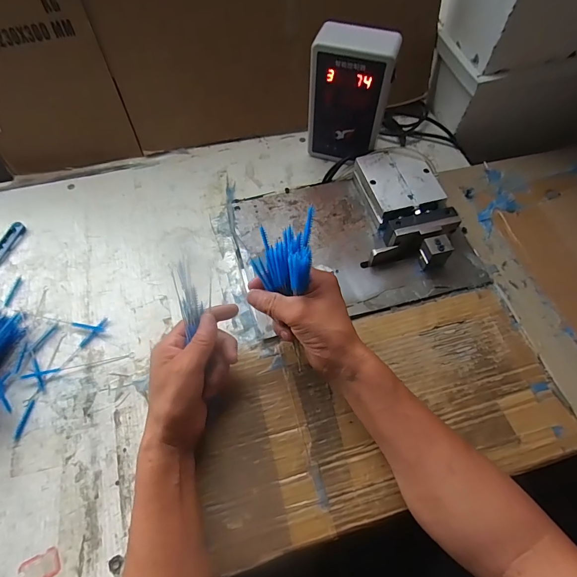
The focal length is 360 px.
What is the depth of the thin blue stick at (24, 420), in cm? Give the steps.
Opposite edges: (33, 399), (14, 442)
Actual span ≈ 5.3 cm
Span in pixels = √((33 − 14)² + (442 − 399)²) = 47 px
Distance = focal length × actual span / span in pixels = 360 × 5.3 / 47 = 40.6 cm
